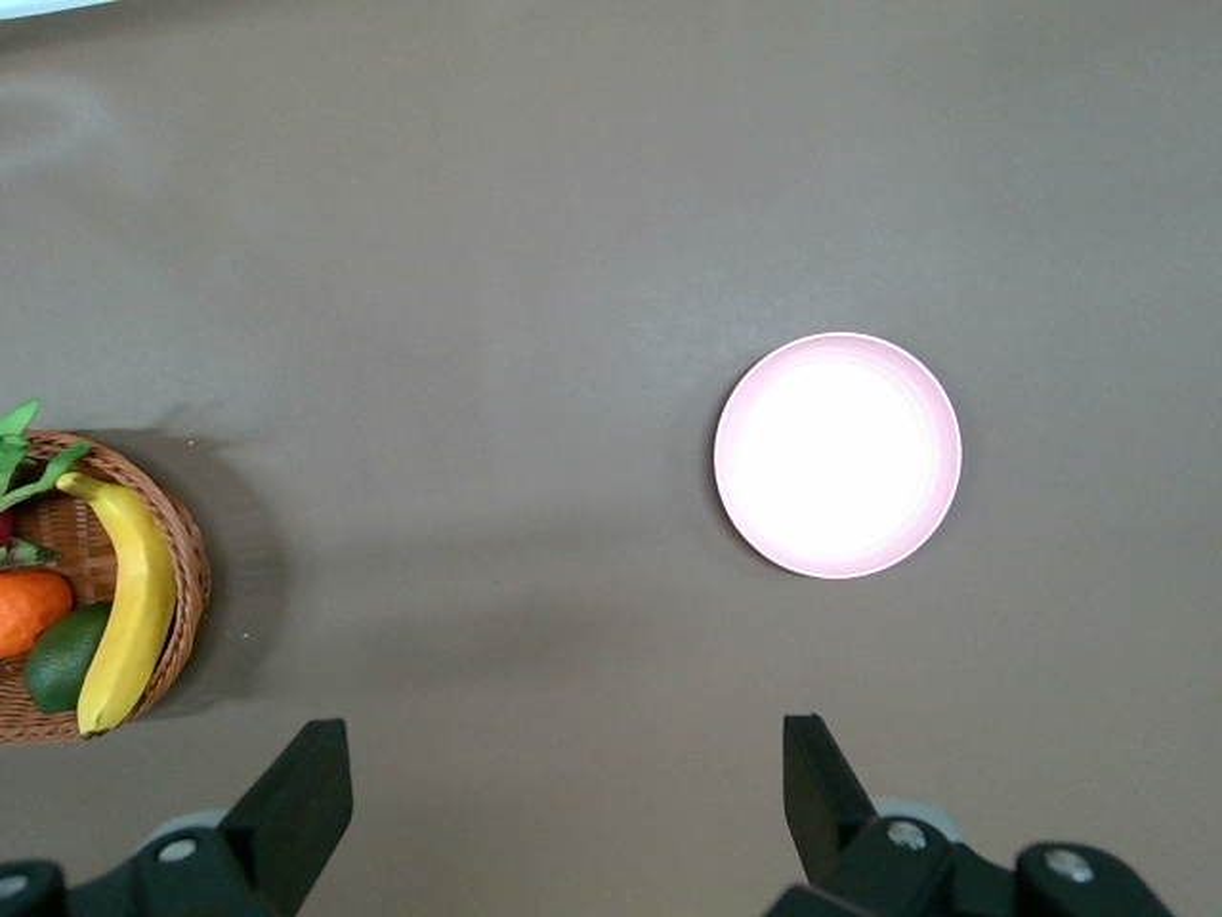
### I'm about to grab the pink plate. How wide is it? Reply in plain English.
Something like 20.0 centimeters.

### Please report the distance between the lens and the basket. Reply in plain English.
About 62.4 centimeters from the camera.

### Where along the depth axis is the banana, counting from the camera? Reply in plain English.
About 57.1 centimeters from the camera.

